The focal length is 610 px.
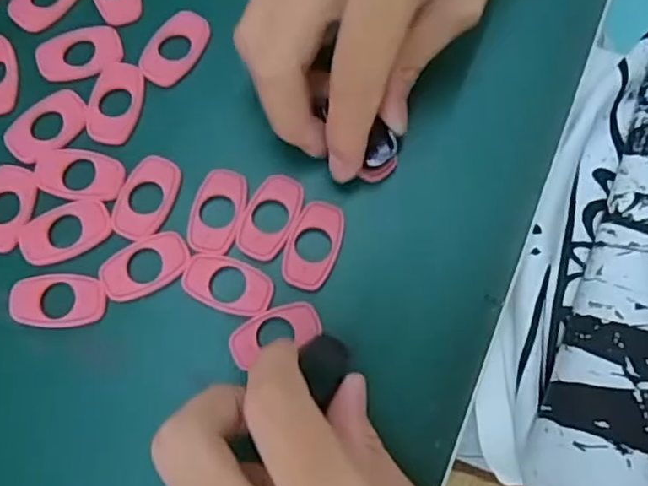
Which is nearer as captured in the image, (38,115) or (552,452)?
(38,115)

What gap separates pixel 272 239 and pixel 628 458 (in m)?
0.210

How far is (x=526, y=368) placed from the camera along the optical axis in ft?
1.144

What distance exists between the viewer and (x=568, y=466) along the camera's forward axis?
1.018 feet

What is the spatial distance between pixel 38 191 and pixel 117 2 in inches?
3.26

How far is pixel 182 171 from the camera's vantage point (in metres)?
0.227

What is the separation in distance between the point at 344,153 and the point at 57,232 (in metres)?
0.108

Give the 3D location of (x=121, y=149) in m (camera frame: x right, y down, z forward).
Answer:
(-0.077, -0.035, 0.229)

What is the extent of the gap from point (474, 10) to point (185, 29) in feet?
0.367

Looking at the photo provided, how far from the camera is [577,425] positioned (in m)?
0.312

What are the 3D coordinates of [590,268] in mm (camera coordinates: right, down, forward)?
(151, 15, 344)

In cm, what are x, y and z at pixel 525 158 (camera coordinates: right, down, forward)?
(7.6, -3.2, 23.1)

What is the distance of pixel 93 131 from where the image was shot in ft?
0.754

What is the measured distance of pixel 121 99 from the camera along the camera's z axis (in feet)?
0.766

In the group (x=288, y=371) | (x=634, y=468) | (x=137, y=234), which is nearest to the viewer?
(x=288, y=371)

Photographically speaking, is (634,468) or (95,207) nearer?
(95,207)

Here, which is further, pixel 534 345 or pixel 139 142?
pixel 534 345

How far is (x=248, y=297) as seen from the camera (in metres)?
0.214

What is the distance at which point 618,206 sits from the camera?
34.7cm

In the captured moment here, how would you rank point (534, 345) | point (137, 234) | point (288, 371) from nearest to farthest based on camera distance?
point (288, 371)
point (137, 234)
point (534, 345)

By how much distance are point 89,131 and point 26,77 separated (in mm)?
35

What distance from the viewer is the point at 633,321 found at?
0.322m

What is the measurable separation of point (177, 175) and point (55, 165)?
4.6cm
